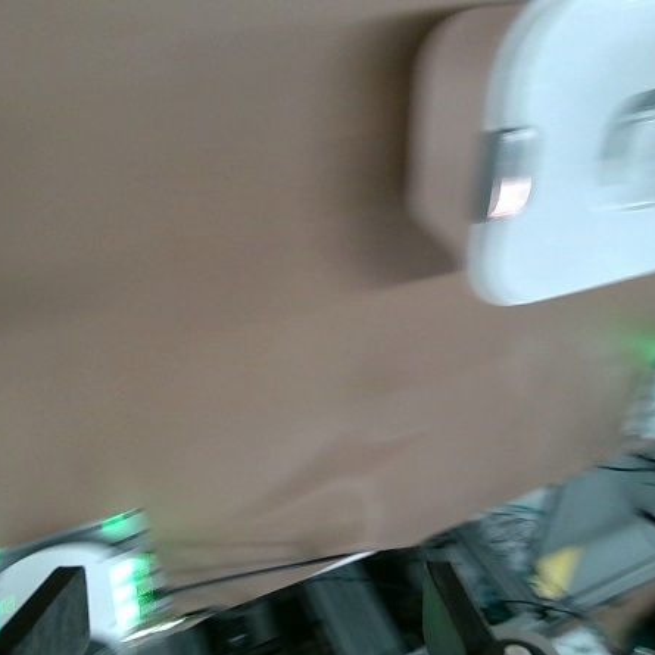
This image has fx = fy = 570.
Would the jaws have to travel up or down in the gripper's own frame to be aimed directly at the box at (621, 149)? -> It's up in the gripper's frame.
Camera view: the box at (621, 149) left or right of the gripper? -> Confirmed: right.
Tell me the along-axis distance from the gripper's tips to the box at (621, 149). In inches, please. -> Estimated 11.5 in.
